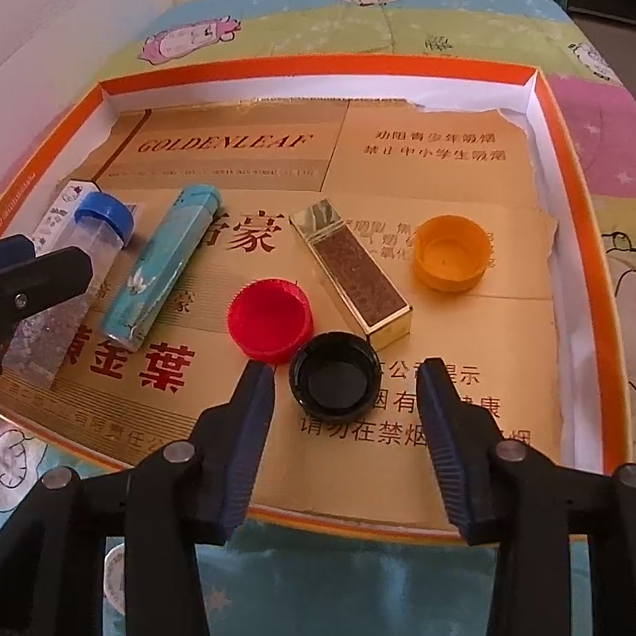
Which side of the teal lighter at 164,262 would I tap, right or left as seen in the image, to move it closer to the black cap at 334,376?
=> Left
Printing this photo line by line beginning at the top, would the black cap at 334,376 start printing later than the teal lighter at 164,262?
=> Yes
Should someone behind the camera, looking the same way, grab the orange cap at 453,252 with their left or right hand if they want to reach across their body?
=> Left
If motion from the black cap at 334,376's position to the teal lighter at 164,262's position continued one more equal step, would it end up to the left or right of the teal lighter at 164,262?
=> Left
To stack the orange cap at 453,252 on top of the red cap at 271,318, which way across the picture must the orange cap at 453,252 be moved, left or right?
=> Left
